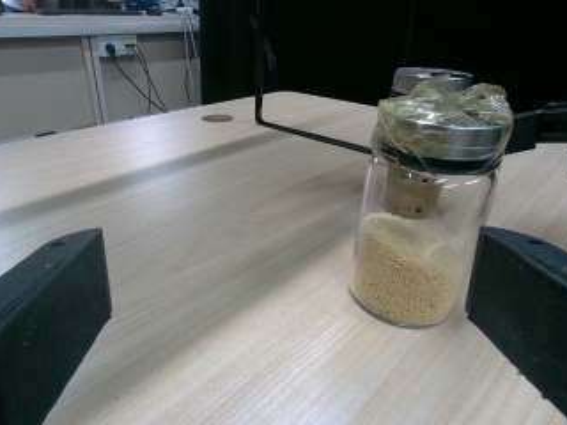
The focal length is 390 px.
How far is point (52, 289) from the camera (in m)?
0.064
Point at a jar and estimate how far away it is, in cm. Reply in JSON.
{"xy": [429, 185], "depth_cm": 16.5}
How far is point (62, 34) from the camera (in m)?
1.438
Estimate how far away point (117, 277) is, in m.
0.233
